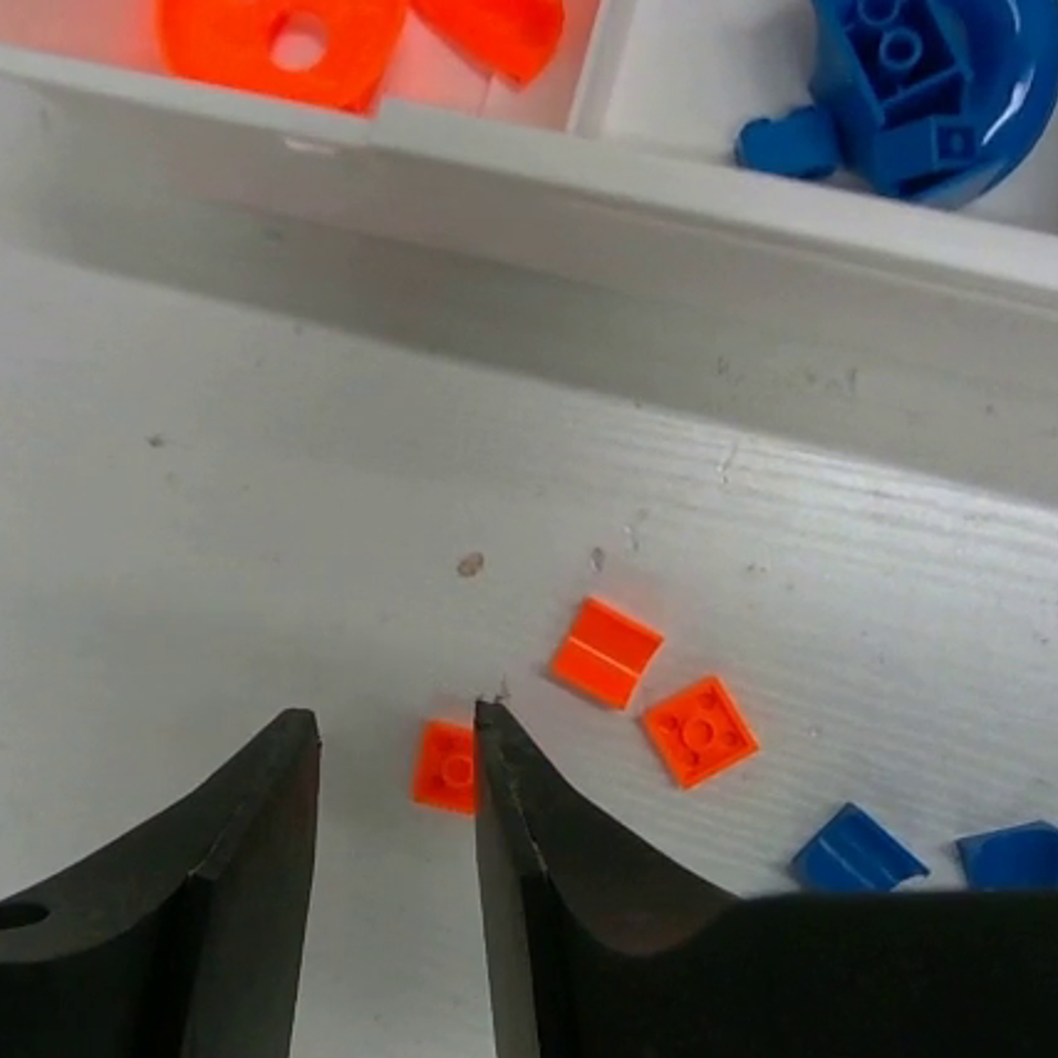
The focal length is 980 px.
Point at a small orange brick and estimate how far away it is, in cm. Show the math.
Position in the image: (697, 729)
Edges: (661, 754), (737, 711)
Size in the image = √((737 − 661)² + (754 − 711)²) = 87 px
Physical size ≈ 1.6 cm
Distance from the camera = focal length × physical size / size in the image = 980 × 1.6 / 87 = 18.0 cm
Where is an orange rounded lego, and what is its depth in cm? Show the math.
Position in the image: (216, 43)
Edges: (164, 55), (392, 55)
Size in the image = 392 − 164 = 228 px
Physical size ≈ 4.2 cm
Distance from the camera = focal length × physical size / size in the image = 980 × 4.2 / 228 = 18.1 cm
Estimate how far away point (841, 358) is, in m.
0.18
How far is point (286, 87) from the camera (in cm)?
18.2
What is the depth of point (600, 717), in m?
0.19
